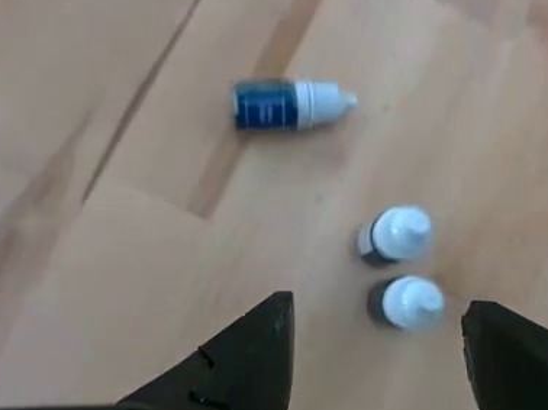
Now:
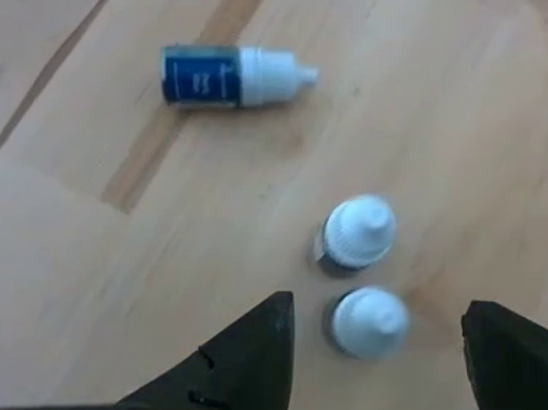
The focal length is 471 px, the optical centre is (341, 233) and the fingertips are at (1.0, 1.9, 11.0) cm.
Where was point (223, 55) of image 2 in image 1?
[283, 90]
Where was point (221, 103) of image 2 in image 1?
[280, 128]
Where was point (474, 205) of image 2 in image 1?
[486, 202]
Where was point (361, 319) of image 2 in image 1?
[410, 300]
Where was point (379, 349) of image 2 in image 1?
[424, 324]
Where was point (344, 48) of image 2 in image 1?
[375, 72]
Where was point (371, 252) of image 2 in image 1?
[414, 250]
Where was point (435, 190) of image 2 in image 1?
[454, 192]
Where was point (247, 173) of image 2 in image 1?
[302, 183]
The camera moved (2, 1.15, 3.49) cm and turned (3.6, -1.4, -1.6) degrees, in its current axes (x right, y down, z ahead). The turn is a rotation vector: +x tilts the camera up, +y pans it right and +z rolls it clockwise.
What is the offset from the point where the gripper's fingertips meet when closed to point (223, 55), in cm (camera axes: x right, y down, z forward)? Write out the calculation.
In image 1: (283, 90)
Lens distortion: small
Without the rotation = (283, 90) rotated by (-3.6, 1.4, 1.6) degrees = (299, 121)
Parallax in x = 299 - 223 = 76 px
Pixels from centre = 299 - 341 = -42 px
Depth = (focal length * move right - pixels from centre * move ahead) / parallax = (471 * 2 - (-42) * 3.49) / 76 = (942 - (-146.58)) / 76 = 1088.58 / 76 = 14.3 cm
Right of the camera = (x - centre x) * depth / focal length = (223 - 341) * 14.3 / 471 = -3.6 cm
Down from the camera = (y - centre y) * depth / focal length = (55 - 233) * 14.3 / 471 = -5.4 cm
From the fingertips = (right, down, depth) - fingertips = (-3.6, -5.4, 14.3) - (1.0, 1.9, 11.0) = (-4.6, -7.3, 3.3) cm
Between the fingers? no
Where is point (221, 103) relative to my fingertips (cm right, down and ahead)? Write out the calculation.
In image 1: (280, 128)
Lens distortion: small
Without the rotation = (280, 128) rotated by (-3.6, 1.4, 1.6) degrees = (295, 157)
Parallax in x = 295 - 221 = 74 px
Pixels from centre = 295 - 341 = -46 px
Depth = (focal length * move right - pixels from centre * move ahead) / parallax = (471 * 2 - (-46) * 3.49) / 74 = (942 - (-160.54)) / 74 = 1102.54 / 74 = 14.9 cm
Right of the camera = (x - centre x) * depth / focal length = (221 - 341) * 14.9 / 471 = -3.8 cm
Down from the camera = (y - centre y) * depth / focal length = (103 - 233) * 14.9 / 471 = -4.1 cm
From the fingertips = (right, down, depth) - fingertips = (-3.8, -4.1, 14.9) - (1.0, 1.9, 11.0) = (-4.8, -6.0, 3.9) cm
Between the fingers? no
